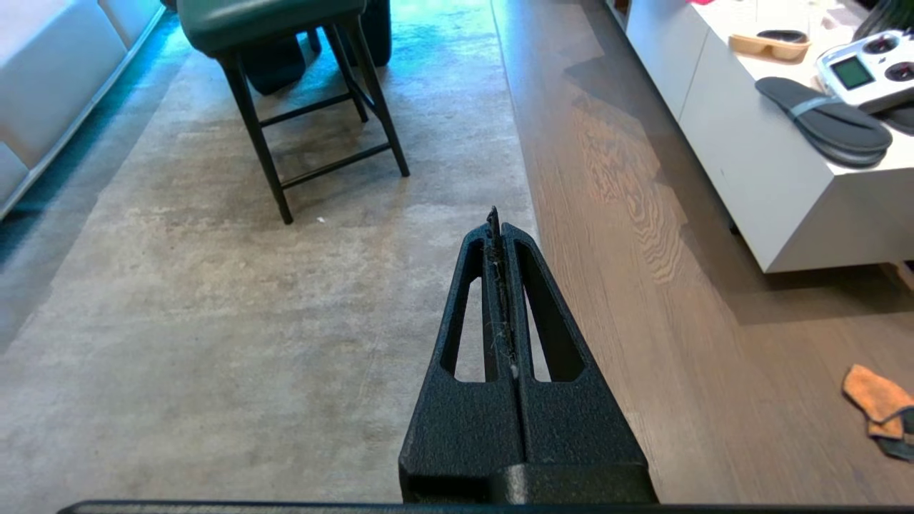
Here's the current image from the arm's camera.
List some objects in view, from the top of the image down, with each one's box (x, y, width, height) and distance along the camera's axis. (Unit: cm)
1. white sofa: [0, 0, 163, 219], 158.6 cm
2. white cabinet: [627, 0, 287, 273], 90.4 cm
3. white remote controller: [817, 30, 97, 83], 86.9 cm

